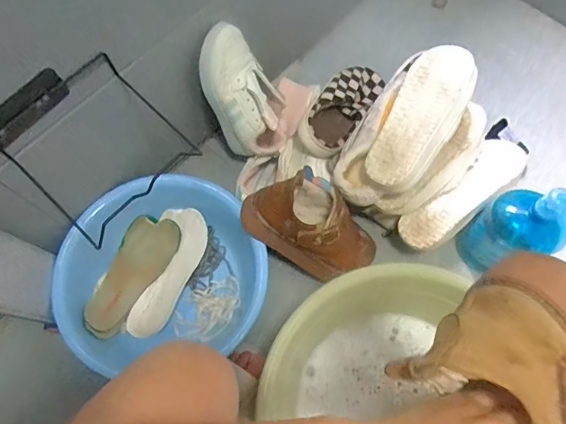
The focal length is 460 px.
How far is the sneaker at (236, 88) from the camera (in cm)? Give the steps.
Opposite edges: (215, 24), (275, 152)
Real size across the line of sight ≈ 23.4 cm
Apparent size = sqrt((275 - 215)^2 + (152 - 24)^2) = 141 px
Distance = focal length * real size / apparent size = 460 * 23.4 / 141 = 76.3 cm
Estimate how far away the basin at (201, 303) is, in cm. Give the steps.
Opposite edges: (52, 276), (267, 276)
Real size across the line of sight ≈ 36.4 cm
Apparent size = 267 - 52 = 215 px
Distance = focal length * real size / apparent size = 460 * 36.4 / 215 = 77.9 cm
